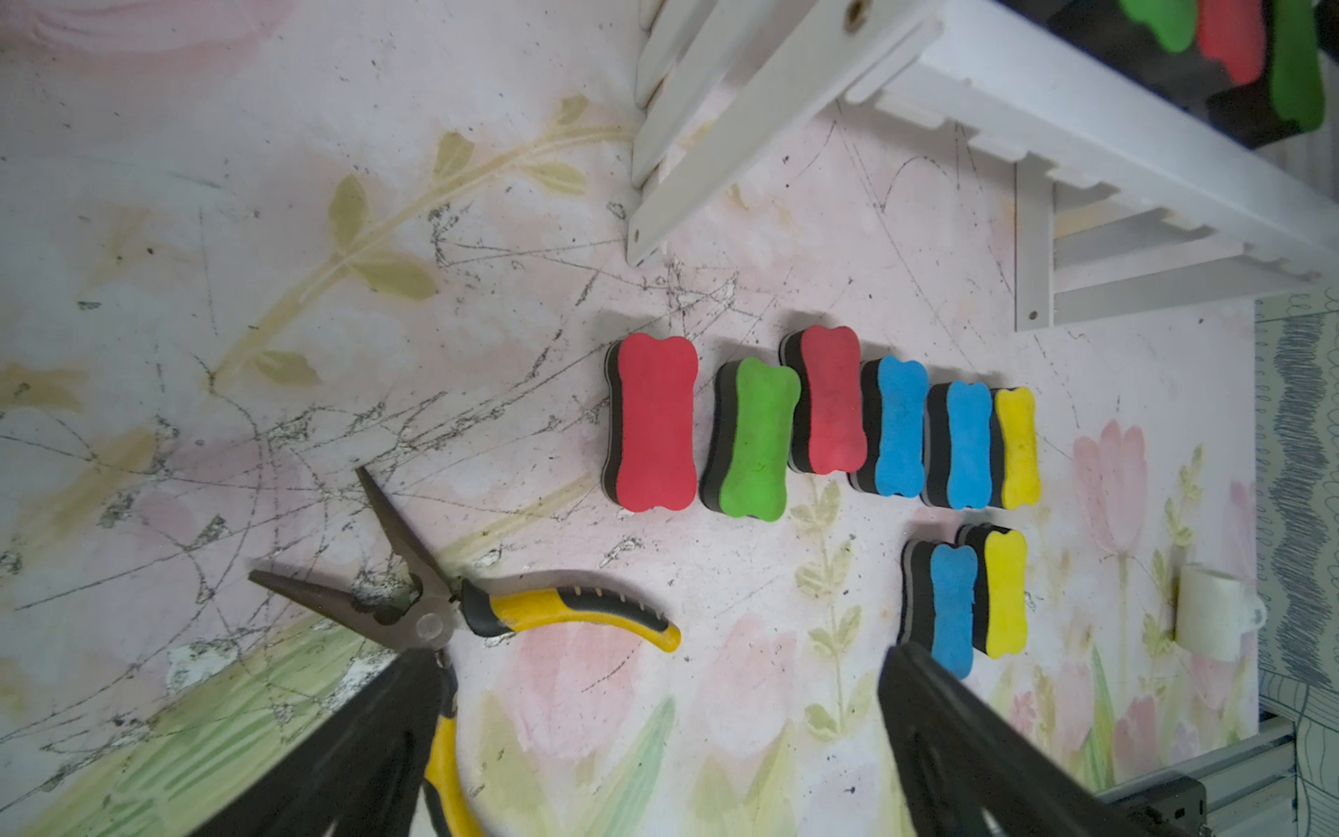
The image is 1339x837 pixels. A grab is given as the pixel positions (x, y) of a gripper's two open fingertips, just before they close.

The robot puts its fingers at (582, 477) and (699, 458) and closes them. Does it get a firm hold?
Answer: Yes

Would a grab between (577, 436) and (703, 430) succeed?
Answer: Yes

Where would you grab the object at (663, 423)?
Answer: [[584, 423], [699, 425]]

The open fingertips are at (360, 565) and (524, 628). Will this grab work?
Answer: No

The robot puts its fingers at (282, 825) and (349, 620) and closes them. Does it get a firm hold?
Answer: No

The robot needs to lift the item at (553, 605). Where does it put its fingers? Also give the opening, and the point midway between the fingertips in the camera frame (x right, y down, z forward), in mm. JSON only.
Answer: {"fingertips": [[460, 672], [522, 550]], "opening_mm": 49, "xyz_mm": [-68, 77, 190]}

